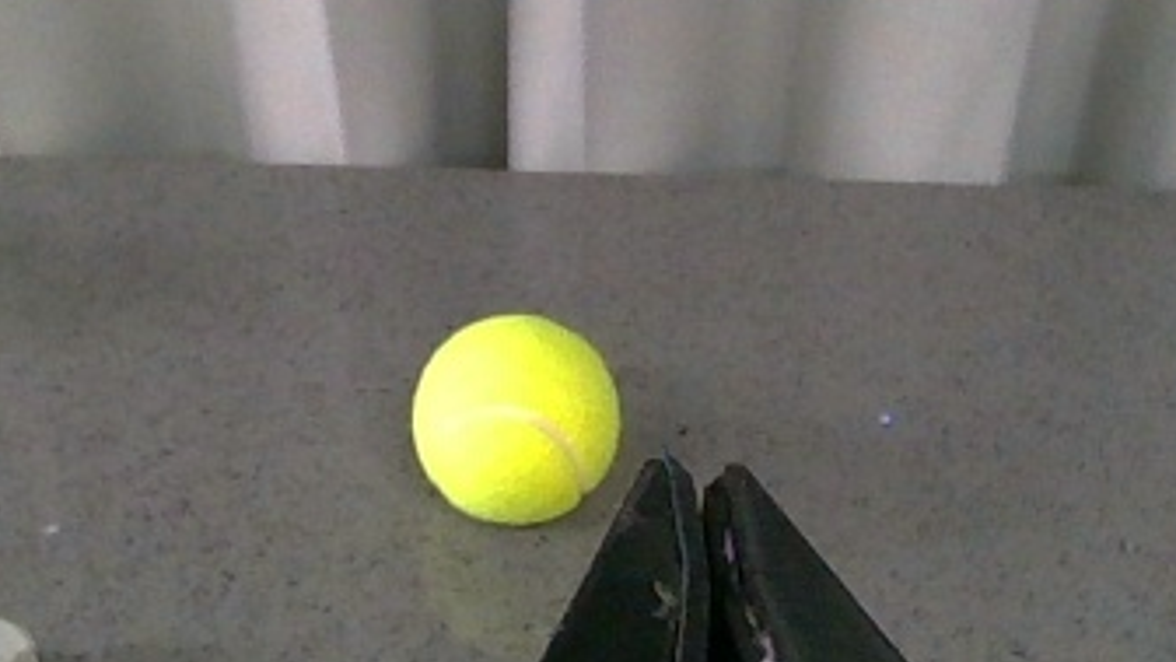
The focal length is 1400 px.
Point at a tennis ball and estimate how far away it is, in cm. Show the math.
Pixel: (516, 418)
Opposite edges: (516, 316), (516, 523)
Apparent size = 523 - 316 = 207 px
Physical size: about 6.6 cm
Distance from the camera = focal length * physical size / apparent size = 1400 * 6.6 / 207 = 44.6 cm
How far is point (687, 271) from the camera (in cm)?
59.9
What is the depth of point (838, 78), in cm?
65.7
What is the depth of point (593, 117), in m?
0.645
